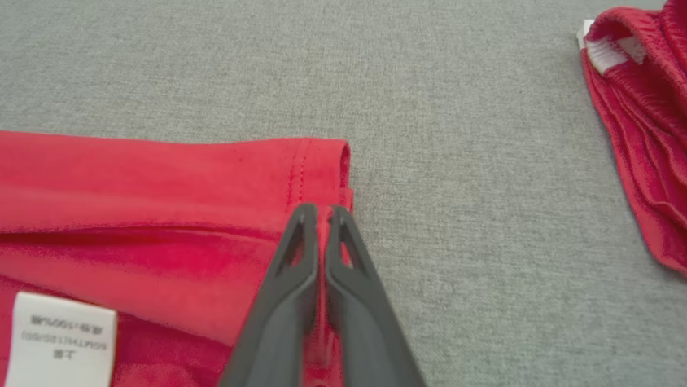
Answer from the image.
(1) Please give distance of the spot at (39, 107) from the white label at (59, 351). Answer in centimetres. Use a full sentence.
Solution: The actual distance between the spot at (39, 107) and the white label at (59, 351) is close to 13.4 cm.
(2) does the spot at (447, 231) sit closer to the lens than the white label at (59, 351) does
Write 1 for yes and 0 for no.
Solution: 0
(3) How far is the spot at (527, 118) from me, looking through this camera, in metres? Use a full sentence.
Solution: In camera coordinates, the spot at (527, 118) has a depth of 0.190 m.
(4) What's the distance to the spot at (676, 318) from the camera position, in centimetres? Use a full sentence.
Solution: From the lens, the spot at (676, 318) is about 13.9 cm away.
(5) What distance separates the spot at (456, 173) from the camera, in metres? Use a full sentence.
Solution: The spot at (456, 173) appears at a camera distance of 0.168 m.
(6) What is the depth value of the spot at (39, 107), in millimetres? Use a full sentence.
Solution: The camera is separated from the spot at (39, 107) by 177 mm.
